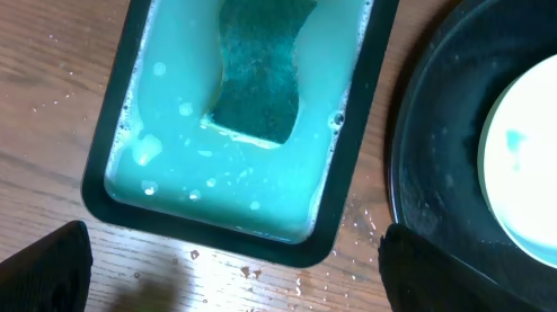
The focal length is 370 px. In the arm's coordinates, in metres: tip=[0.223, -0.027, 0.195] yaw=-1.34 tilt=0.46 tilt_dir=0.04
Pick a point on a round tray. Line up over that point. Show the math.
Round tray: pixel (522, 20)
Spot straight below the gripper: (210, 154)
Error right in the picture ≈ 0.261 m
Error up in the picture ≈ 0.112 m
Picture right, in the arm's axes = (cos(yaw), sin(yaw)) = (cos(-1.34), sin(-1.34)) = (0.229, -0.973)
Picture up, in the arm's axes = (-sin(yaw), cos(yaw)) = (0.973, 0.229)
Move = error right × picture right + error up × picture up = 0.261 × (0.229, -0.973) + 0.112 × (0.973, 0.229) = (0.169, -0.228) m
New position = tip + move = (0.223, -0.027) + (0.169, -0.228) = (0.392, -0.255) m
Distance to move = √(0.169² + (-0.228)²) = 0.284 m
Lined up before moving (within 0.02 m)? 0.284 ≥ 0.02, so no
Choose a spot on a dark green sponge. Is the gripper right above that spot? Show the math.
Dark green sponge: pixel (264, 10)
Spot straight below the gripper: (210, 154)
Error right in the picture ≈ 0.042 m
Error up in the picture ≈ 0.114 m
Picture right, in the arm's axes = (cos(yaw), sin(yaw)) = (cos(-1.34), sin(-1.34)) = (0.229, -0.973)
Picture up, in the arm's axes = (-sin(yaw), cos(yaw)) = (0.973, 0.229)
Move = error right × picture right + error up × picture up = 0.042 × (0.229, -0.973) + 0.114 × (0.973, 0.229) = (0.121, -0.015) m
New position = tip + move = (0.223, -0.027) + (0.121, -0.015) = (0.344, -0.042) m
Distance to move = √(0.121² + (-0.015)²) = 0.122 m
Lined up (within 0.02 m)? 0.122 ≥ 0.02, so no
